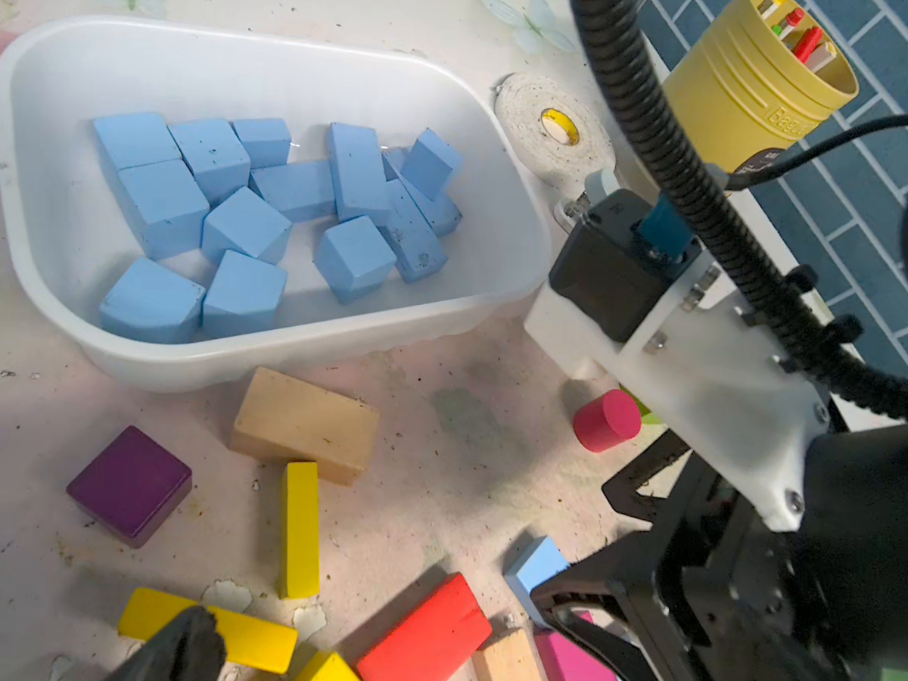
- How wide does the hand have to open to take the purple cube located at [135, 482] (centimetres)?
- Around 3.3 centimetres.
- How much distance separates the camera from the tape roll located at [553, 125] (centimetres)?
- Around 46.2 centimetres.
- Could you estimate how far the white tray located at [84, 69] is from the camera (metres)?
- Around 0.230 metres.
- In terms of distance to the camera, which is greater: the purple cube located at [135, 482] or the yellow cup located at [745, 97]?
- The yellow cup.
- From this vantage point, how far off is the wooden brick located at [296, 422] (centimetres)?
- Around 22.3 centimetres.
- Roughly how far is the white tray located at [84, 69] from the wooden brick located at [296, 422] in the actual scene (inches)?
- Around 7.0 inches.
